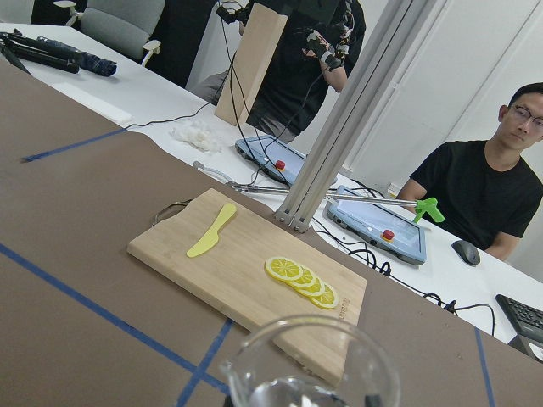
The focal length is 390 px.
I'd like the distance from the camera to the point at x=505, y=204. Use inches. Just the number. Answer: 61
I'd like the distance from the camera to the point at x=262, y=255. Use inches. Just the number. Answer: 25
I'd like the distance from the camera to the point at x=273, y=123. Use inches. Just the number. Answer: 63
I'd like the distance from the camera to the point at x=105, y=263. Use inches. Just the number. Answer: 20
